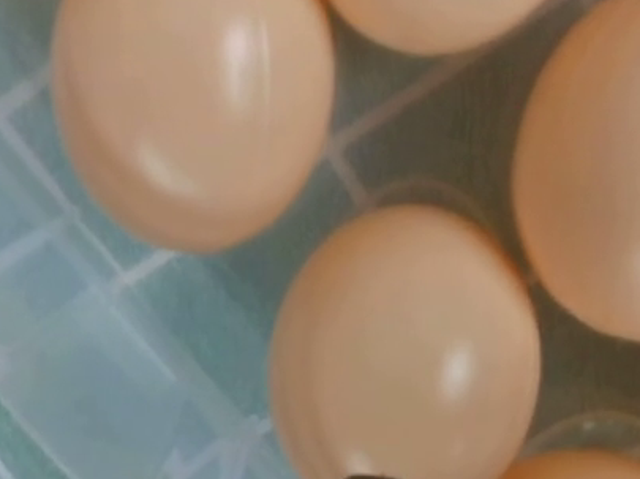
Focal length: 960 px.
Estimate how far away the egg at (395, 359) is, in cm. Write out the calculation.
Actual size ~ 4.0 cm
Edges: (274, 337), (537, 386)
Size in the image = sqrt((537 - 274)**2 + (386 - 337)**2) = 268 px
Distance from the camera = focal length * actual size / size in the image = 960 * 4.0 / 268 = 14.3 cm
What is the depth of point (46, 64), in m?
0.169
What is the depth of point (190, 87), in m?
0.130
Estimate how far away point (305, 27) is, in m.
0.133
